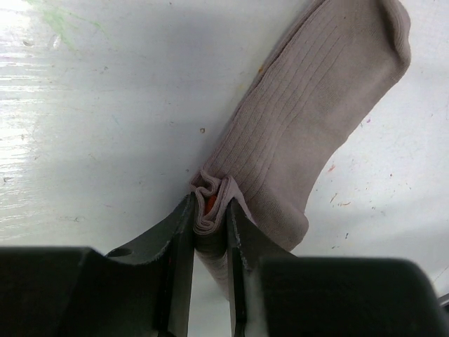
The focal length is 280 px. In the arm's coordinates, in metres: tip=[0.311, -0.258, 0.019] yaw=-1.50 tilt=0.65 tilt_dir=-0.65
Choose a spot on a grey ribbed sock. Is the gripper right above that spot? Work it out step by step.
Grey ribbed sock: at (316, 105)
Spot straight below the gripper: (204, 194)
Error right in the picture ≈ 0.069 m
Error up in the picture ≈ 0.046 m
Picture right, in the arm's axes = (cos(yaw), sin(yaw)) = (cos(-1.50), sin(-1.50)) = (0.071, -0.997)
Picture up, in the arm's axes = (-sin(yaw), cos(yaw)) = (0.997, 0.071)
Move = error right × picture right + error up × picture up = 0.069 × (0.071, -0.997) + 0.046 × (0.997, 0.071) = (0.051, -0.066) m
New position = tip + move = (0.311, -0.258) + (0.051, -0.066) = (0.362, -0.324) m
Length of the move = √(0.051² + (-0.066)²) = 0.083 m
Lined up (within 0.02 m)? 0.083 ≥ 0.02, so no
